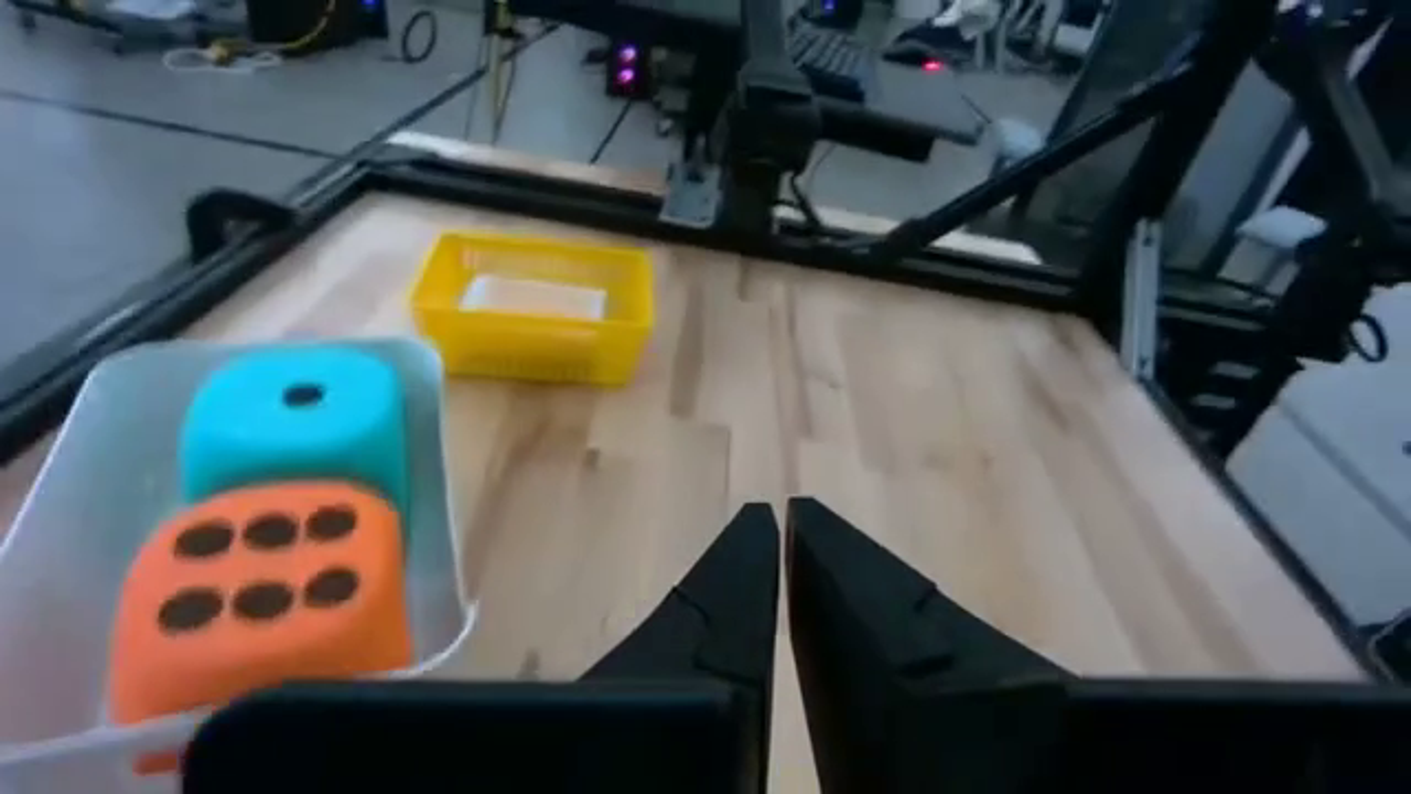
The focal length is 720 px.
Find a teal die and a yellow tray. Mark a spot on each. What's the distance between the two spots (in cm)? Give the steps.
Teal die: at (298, 420), depth ≈ 28.7 cm
Yellow tray: at (530, 342), depth ≈ 45.6 cm
Gap in the image plane ≈ 6.9 cm
Depth gap = 45.6 − 28.7 = 16.9 cm
Straight-line distance = √(gap in the image plane² + depth gap²) = √(6.9² + 16.9²) = 18.3 cm
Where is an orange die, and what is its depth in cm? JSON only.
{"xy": [263, 585], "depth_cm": 22.7}
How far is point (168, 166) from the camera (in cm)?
266.7
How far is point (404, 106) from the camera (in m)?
3.505
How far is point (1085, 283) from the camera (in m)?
0.713
